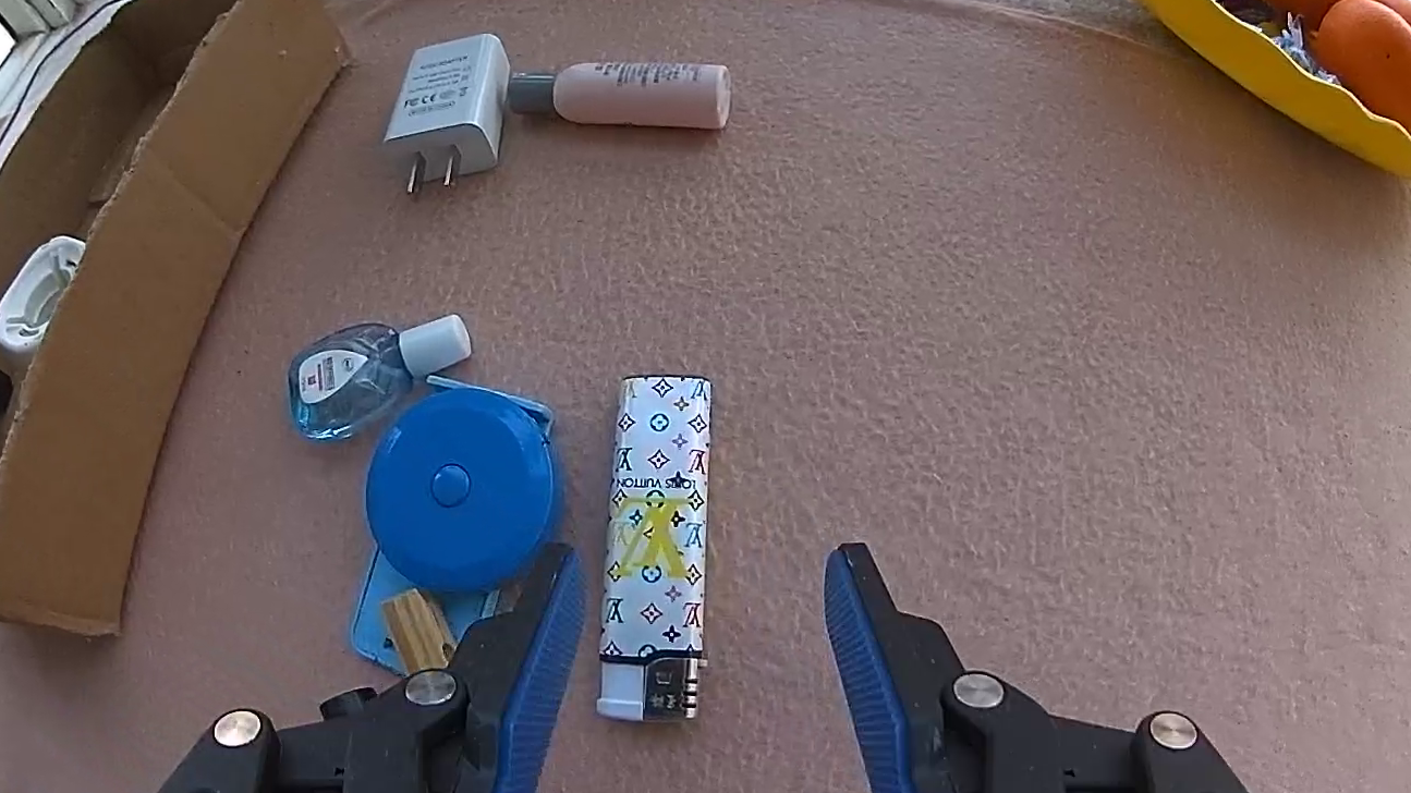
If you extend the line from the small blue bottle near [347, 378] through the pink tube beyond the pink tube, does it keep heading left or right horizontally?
Right
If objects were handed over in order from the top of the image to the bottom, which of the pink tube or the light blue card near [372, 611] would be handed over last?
The light blue card
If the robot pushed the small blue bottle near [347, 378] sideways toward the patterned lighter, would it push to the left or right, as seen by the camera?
Right
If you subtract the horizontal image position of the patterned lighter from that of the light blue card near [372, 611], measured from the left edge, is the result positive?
No
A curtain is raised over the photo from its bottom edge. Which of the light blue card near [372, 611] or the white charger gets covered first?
The light blue card
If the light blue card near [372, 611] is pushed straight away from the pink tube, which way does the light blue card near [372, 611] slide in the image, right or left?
Left
